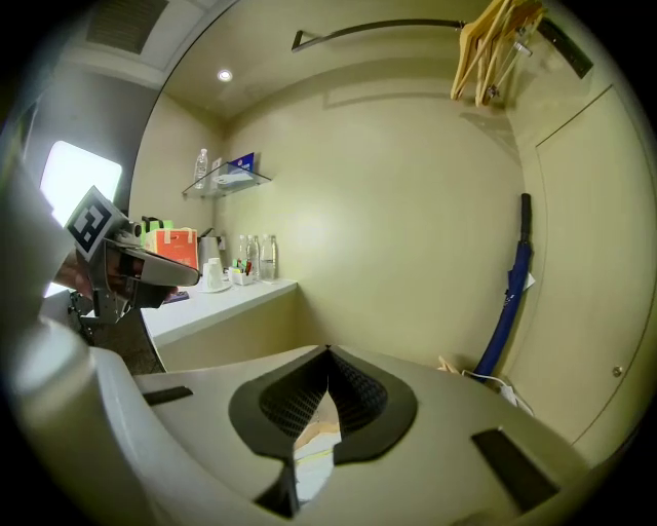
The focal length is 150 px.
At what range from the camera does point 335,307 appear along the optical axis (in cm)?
64.5

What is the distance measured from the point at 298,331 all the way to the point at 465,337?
73.2cm

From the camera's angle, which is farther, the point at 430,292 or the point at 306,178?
the point at 306,178

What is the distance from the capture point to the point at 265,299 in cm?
53.2

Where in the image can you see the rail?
[380, 26]

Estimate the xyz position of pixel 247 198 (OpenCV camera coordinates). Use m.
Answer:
(-0.457, -0.370, 0.773)

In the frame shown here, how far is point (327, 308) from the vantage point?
25.94 inches

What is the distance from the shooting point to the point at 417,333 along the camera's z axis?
0.520 metres

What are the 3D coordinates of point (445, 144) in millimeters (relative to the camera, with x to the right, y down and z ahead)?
(409, -430, 397)

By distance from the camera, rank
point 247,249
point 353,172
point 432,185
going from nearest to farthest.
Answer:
point 432,185
point 353,172
point 247,249

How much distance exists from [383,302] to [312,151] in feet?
2.286

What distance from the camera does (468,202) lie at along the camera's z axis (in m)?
0.401

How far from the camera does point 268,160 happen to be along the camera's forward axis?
0.690m

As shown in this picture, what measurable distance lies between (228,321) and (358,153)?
28.74 inches

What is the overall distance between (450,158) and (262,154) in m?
0.871

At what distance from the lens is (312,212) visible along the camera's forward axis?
630mm

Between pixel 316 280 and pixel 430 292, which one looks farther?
pixel 316 280

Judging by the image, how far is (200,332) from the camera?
31.3 centimetres
